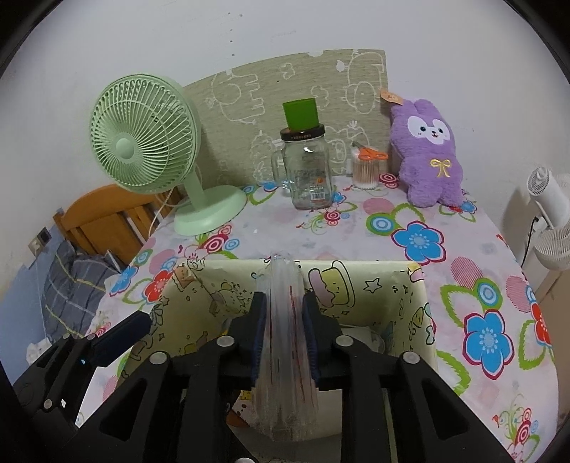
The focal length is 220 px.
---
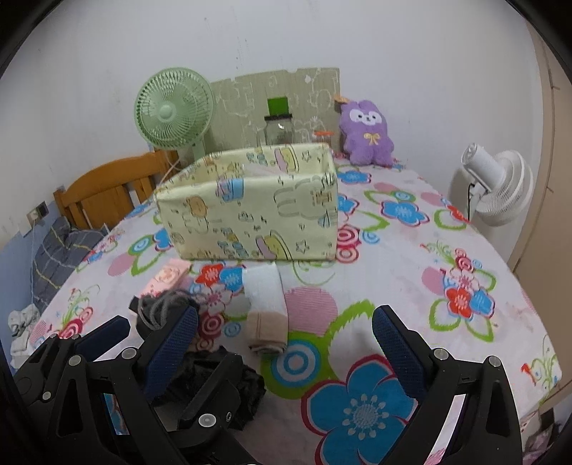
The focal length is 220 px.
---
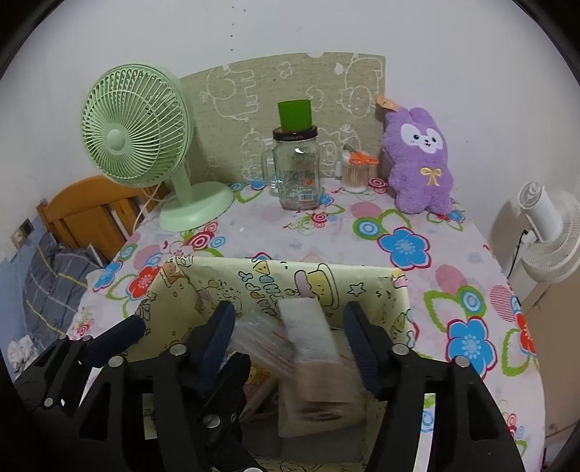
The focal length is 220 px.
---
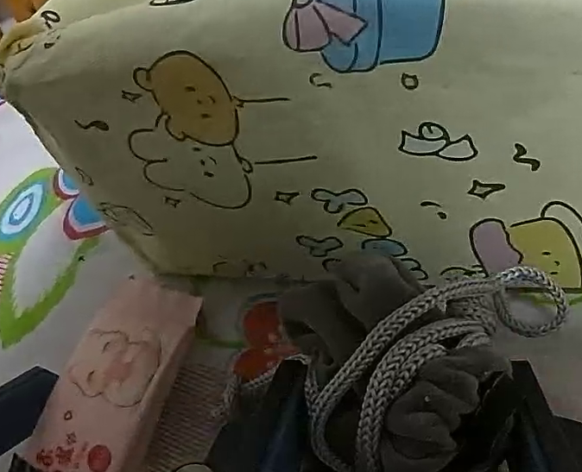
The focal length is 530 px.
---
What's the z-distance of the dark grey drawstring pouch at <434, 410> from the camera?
About 9 cm

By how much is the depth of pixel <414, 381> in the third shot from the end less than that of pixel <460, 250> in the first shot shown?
18 cm

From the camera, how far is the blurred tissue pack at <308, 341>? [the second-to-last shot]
About 14 cm

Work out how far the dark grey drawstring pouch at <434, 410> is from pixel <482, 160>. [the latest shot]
About 5 cm

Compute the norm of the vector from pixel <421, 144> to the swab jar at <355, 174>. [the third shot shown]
About 14 cm

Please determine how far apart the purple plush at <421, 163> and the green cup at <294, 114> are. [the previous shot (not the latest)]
About 23 cm

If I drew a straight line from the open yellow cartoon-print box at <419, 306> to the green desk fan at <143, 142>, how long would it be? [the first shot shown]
About 36 cm

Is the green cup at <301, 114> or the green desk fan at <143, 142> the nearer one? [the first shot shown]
The green desk fan

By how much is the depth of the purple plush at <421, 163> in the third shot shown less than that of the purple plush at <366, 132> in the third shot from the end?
17 cm

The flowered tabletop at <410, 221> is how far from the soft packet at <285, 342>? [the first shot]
About 30 cm

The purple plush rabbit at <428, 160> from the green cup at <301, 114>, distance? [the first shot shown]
About 22 cm

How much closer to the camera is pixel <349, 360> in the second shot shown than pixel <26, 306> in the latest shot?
6 cm

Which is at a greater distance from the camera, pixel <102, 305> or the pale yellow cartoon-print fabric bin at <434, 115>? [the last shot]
Pixel <102, 305>

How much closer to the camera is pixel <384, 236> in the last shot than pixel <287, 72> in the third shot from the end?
37 cm

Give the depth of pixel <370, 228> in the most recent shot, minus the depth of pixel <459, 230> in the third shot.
-18 cm

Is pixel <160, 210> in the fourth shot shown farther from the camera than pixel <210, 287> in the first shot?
No

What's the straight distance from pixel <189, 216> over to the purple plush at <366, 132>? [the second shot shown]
About 48 cm

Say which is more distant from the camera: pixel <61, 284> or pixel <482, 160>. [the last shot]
Pixel <61, 284>

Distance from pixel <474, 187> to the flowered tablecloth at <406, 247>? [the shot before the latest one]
About 40 cm

